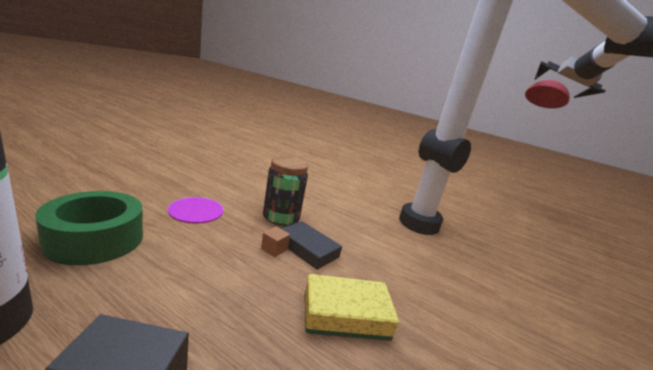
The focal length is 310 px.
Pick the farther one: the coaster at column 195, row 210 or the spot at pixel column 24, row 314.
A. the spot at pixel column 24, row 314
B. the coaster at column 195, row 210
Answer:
B. the coaster at column 195, row 210
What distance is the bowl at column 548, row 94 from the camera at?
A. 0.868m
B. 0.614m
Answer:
A. 0.868m
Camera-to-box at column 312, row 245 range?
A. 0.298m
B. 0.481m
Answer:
B. 0.481m
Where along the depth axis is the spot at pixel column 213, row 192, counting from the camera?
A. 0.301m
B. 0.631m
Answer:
B. 0.631m
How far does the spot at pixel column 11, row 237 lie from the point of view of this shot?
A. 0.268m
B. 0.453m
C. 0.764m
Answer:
A. 0.268m
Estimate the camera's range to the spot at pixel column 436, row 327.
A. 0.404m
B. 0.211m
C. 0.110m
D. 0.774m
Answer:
A. 0.404m
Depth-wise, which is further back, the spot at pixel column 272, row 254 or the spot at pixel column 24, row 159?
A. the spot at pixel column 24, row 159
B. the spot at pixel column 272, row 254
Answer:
A. the spot at pixel column 24, row 159
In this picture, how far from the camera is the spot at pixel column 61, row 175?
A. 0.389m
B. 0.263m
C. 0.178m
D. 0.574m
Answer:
D. 0.574m
